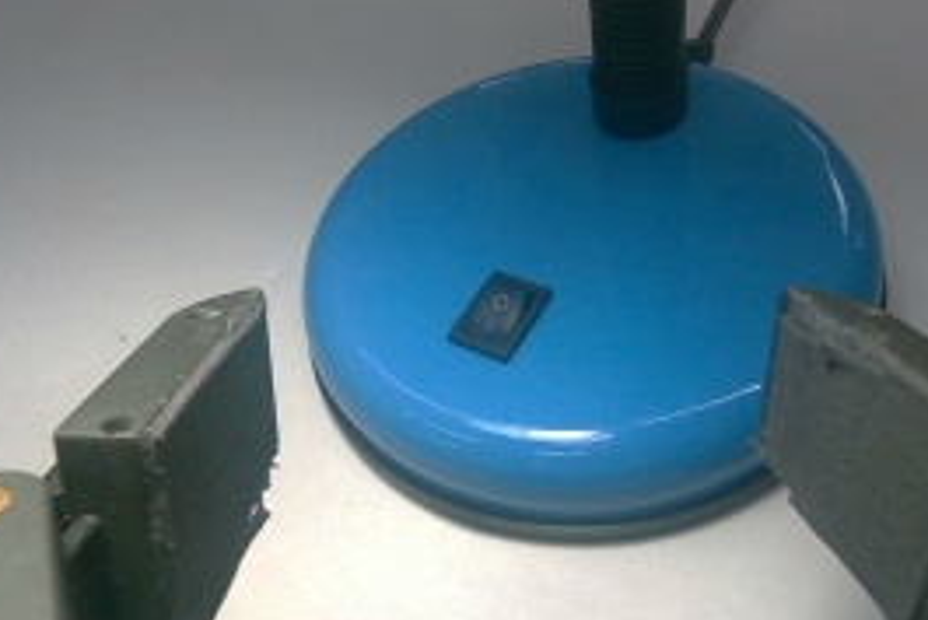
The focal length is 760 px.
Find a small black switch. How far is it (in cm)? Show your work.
Location: (506, 310)
Endpoints: (477, 298), (523, 331)
Size in the image = √((523 − 477)² + (331 − 298)²) = 57 px
Actual size ≈ 1.3 cm
Distance from the camera = focal length × actual size / size in the image = 760 × 1.3 / 57 = 17.3 cm
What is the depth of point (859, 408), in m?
0.085
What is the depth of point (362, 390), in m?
0.167
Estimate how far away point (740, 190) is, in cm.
17.5
